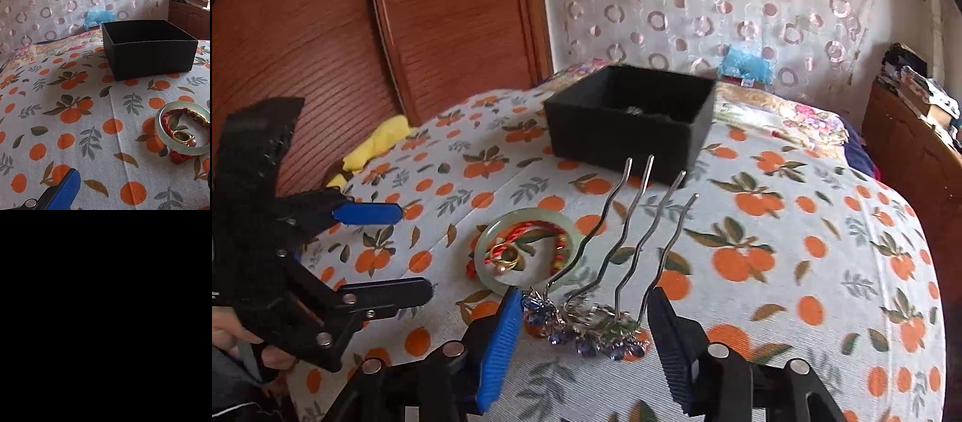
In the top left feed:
Along the camera's viewing axis, point (21, 128) is 189 mm out.
Measured in 3D, the distance from point (84, 150) to point (37, 26) is 2082 mm.
The direct distance between point (55, 85) and point (197, 84) works out to 217 mm.
Point (37, 26) appears at a camera distance of 1735 mm.
Point (172, 9) and point (22, 91) are 2262 mm apart.
The distance between the lens and point (22, 91) is 253 mm.
From the lens, point (172, 9) is about 1796 mm away.
